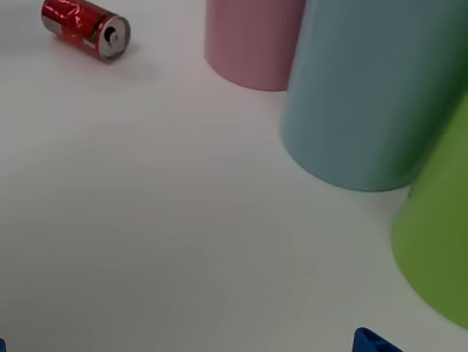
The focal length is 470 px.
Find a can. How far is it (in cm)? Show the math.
Position in the image: (83, 24)
Edge pixels: (42, 3), (126, 46)
Apparent size = √((126 - 42)² + (46 - 3)²) = 94 px
Actual size ≈ 11.1 cm
Depth = focal length × actual size / apparent size = 470 × 11.1 / 94 = 55.5 cm
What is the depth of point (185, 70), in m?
0.55
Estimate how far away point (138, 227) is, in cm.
39.8
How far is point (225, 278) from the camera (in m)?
0.37
